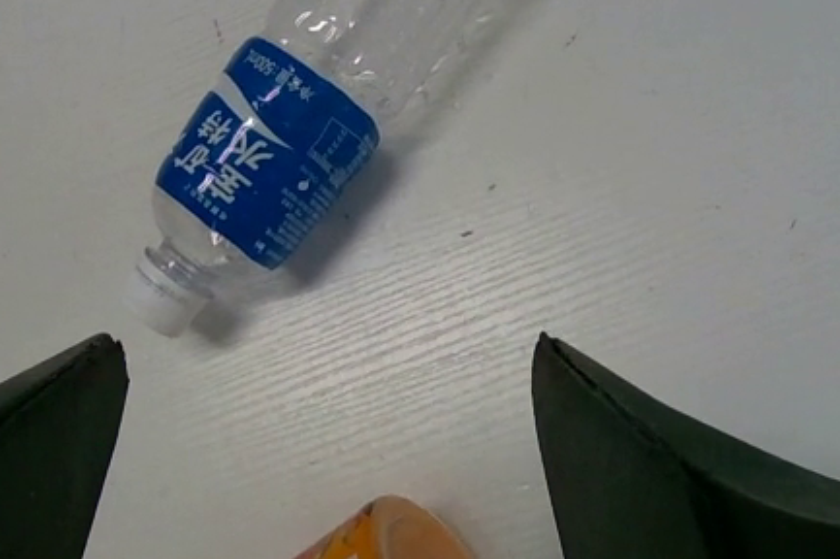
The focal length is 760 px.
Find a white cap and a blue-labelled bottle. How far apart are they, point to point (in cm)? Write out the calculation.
White cap: at (167, 307), depth ≈ 28.8 cm
Blue-labelled bottle: at (379, 16), depth ≈ 29.5 cm
Difference across the image ≈ 13.8 cm
Depth difference = 29.5 - 28.8 = 0.7 cm
Straight-line distance = √(difference across the image² + depth difference²) = √(13.8² + 0.7²) = 13.8 cm
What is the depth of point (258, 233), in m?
0.278
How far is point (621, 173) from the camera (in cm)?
29.7
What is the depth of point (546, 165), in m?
0.305
